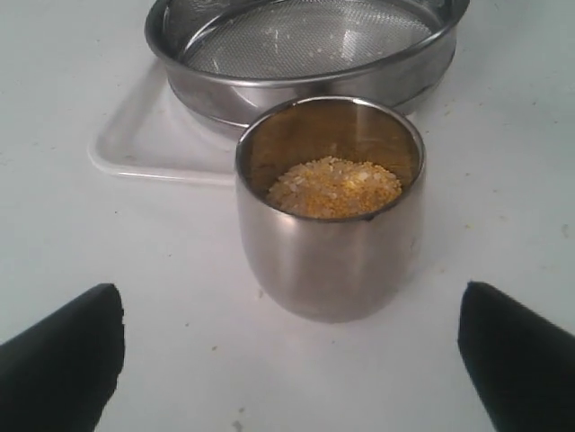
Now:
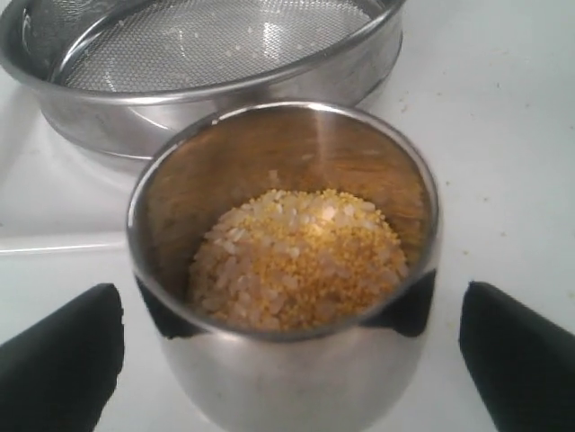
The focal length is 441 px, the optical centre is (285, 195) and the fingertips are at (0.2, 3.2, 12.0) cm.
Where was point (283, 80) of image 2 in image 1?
[346, 79]
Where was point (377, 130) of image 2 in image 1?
[398, 121]
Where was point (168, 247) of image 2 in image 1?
[257, 179]
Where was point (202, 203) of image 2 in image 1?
[281, 157]
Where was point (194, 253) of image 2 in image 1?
[270, 187]
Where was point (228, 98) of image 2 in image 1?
[304, 88]
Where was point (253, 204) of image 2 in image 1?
[314, 163]
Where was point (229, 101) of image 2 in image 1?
[305, 90]
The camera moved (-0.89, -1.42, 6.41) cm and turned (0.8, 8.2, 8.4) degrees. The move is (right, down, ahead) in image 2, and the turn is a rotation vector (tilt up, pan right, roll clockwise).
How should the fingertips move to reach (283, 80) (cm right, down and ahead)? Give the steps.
Same point in image 1: (346, 79)
Lens distortion: small
Corrected for the turn = (346, 79) rotated by (-0.8, -8.2, -8.4) degrees = (266, 83)
Shift in x = 266 - 283 = -17 px
Pixels from centre = 266 - 285 = -19 px
Depth = (focal length × move right - pixels from centre × move ahead) / shift = (441 × (-0.89) - (-19) × 6.41) / (-17) = (-392.49 - (-121.79)) / (-17) = -270.7 / (-17) = 15.9 cm
Right of the camera = (x - centre x) × depth / focal length = (283 - 285) × 15.9 / 441 = -0.1 cm
Down from the camera = (y - centre y) × depth / focal length = (80 - 195) × 15.9 / 441 = -4.1 cm
From the fingertips = (right, down, depth) - fingertips = (-0.1, -4.1, 15.9) - (0.2, 3.2, 12.0) = (-0.3, -7.3, 3.9) cm
Would closing now pinch that exact spot? no
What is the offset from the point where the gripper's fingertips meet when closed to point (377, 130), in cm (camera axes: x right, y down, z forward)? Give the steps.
Same point in image 1: (398, 121)
Lens distortion: small
Corrected for the turn = (398, 121) rotated by (-0.8, -8.2, -8.4) degrees = (322, 118)
Shift in x = 322 - 377 = -55 px
Pixels from centre = 322 - 285 = 37 px
Depth = (focal length × move right - pixels from centre × move ahead) / shift = (441 × (-0.89) - 37 × 6.41) / (-55) = (-392.49 - 237.17) / (-55) = -629.66 / (-55) = 11.4 cm
Right of the camera = (x - centre x) × depth / focal length = (377 - 285) × 11.4 / 441 = 2.4 cm
Down from the camera = (y - centre y) × depth / focal length = (130 - 195) × 11.4 / 441 = -1.7 cm
From the fingertips = (right, down, depth) - fingertips = (2.4, -1.7, 11.4) - (0.2, 3.2, 12.0) = (2.2, -4.9, -0.6) cm
Would closing now pinch that exact spot? no
